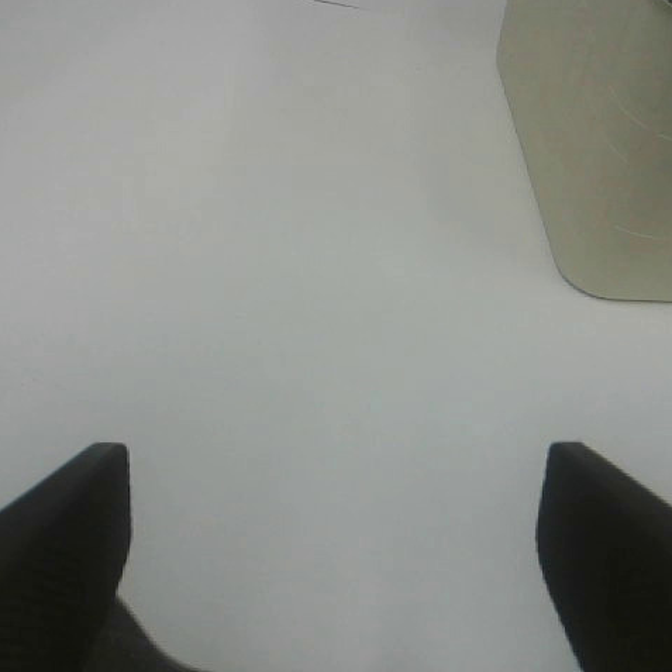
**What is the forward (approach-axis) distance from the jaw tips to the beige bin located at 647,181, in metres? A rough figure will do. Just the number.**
0.28

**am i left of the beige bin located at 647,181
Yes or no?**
Yes

